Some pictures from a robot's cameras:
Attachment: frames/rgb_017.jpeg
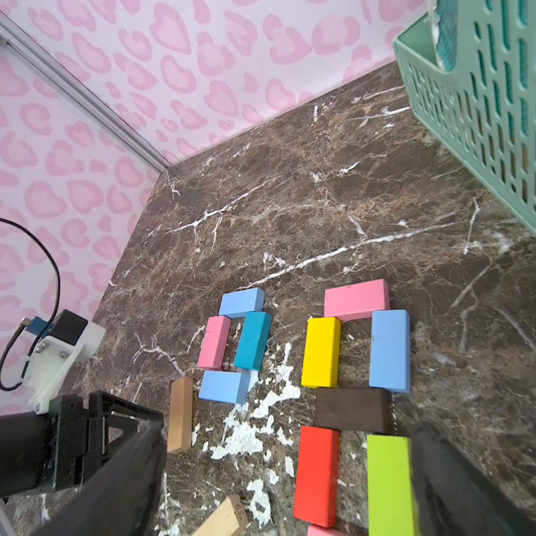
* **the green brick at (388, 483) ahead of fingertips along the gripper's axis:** 63 millimetres
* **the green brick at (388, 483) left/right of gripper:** right
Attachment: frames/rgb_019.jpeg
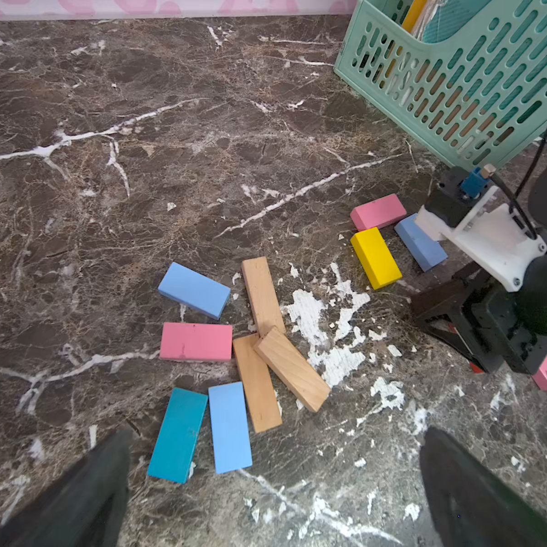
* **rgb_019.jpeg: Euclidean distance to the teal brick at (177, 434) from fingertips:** 180 millimetres
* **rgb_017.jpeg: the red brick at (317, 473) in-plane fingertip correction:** right: 25 millimetres and down: 153 millimetres
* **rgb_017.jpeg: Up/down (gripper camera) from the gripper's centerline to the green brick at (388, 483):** down
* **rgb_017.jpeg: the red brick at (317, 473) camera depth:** 238 millimetres
